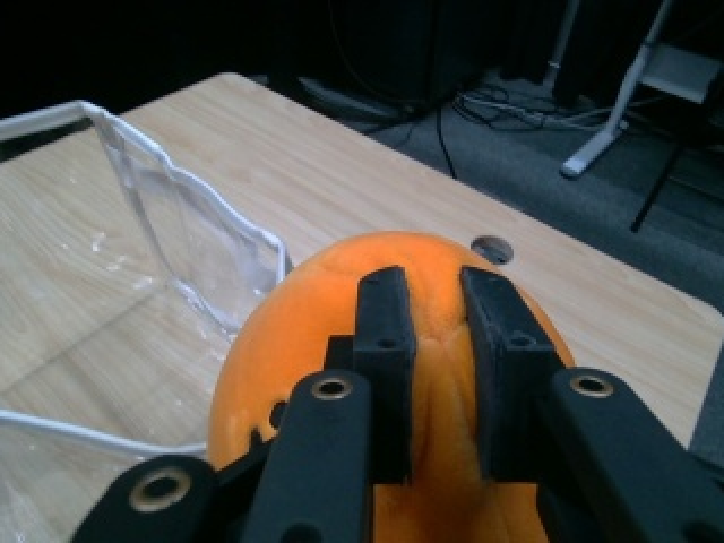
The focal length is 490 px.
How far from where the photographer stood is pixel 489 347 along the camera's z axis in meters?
0.08

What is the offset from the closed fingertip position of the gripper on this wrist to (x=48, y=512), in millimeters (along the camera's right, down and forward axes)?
(-239, 166, 251)

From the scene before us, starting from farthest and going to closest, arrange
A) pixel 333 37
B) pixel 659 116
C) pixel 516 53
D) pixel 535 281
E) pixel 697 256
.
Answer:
pixel 516 53, pixel 659 116, pixel 333 37, pixel 697 256, pixel 535 281

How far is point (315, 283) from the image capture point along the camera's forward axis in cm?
13.3

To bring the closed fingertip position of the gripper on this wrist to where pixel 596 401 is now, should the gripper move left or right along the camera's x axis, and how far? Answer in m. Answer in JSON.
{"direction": "right", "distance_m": 0.017}

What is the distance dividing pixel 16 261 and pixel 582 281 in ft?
1.97

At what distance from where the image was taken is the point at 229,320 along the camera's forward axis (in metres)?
0.48

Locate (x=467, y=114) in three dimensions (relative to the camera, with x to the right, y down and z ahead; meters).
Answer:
(0.446, -0.664, 2.053)

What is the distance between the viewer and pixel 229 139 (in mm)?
690

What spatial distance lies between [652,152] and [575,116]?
1.135 feet

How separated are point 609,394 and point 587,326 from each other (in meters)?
0.47

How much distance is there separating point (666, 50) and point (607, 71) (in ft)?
0.96

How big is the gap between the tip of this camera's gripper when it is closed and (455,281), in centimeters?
0.9

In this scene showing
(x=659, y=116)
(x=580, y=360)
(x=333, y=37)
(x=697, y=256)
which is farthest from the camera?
(x=659, y=116)

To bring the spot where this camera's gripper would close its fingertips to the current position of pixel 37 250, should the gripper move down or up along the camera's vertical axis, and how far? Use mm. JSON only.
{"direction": "up", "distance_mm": 29}

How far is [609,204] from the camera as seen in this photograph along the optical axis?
1.68 metres

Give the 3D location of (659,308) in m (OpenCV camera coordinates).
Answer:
(0.320, 0.040, 0.509)

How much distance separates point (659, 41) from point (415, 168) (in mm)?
1490

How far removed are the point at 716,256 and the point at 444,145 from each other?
1.00 meters

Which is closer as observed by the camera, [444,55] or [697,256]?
[697,256]

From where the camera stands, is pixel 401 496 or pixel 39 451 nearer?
pixel 401 496

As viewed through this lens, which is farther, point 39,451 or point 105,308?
point 105,308

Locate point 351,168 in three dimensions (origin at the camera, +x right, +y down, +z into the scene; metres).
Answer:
(-0.012, -0.137, 0.657)

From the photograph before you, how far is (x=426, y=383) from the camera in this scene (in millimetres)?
88

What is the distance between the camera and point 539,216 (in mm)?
1628

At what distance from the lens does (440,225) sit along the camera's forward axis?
58.7 cm

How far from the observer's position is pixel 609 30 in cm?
186.5
